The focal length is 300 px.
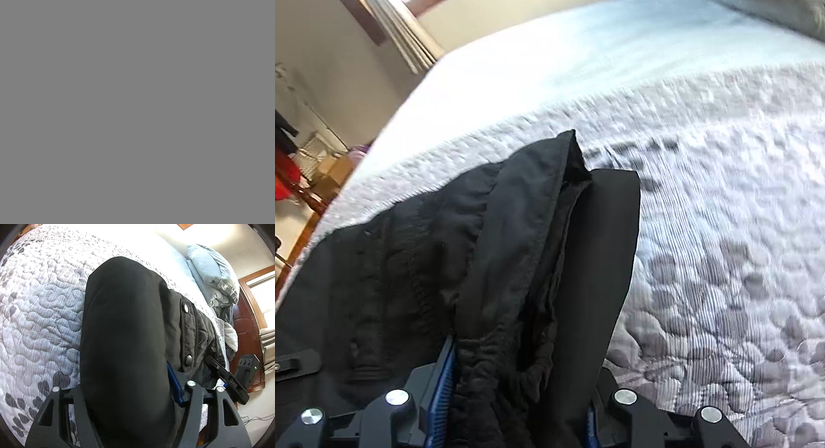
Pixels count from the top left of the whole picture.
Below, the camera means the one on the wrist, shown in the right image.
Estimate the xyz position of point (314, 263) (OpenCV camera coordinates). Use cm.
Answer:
(-20.1, 2.7, 19.4)

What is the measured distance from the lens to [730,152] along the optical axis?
0.836 feet

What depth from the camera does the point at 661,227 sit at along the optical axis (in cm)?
22.7

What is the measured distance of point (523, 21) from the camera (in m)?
1.480

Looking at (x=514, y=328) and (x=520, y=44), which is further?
(x=520, y=44)

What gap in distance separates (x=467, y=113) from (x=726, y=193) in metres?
0.548

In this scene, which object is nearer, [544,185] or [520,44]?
[544,185]

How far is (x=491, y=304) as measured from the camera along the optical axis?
10.2 cm

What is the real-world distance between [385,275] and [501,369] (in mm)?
103

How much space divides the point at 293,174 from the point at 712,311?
2.254 meters

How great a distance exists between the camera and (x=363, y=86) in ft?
5.895

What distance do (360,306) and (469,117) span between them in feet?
1.706

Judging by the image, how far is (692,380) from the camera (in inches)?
5.68

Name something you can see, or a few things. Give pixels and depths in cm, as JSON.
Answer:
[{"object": "gathered elastic waistband", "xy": [496, 375], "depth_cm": 8.6}]

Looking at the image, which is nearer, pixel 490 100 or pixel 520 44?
pixel 490 100

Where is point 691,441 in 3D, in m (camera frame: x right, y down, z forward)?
(0.044, 0.059, 0.061)

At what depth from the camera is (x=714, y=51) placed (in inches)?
16.45

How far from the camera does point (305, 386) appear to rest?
0.405 feet
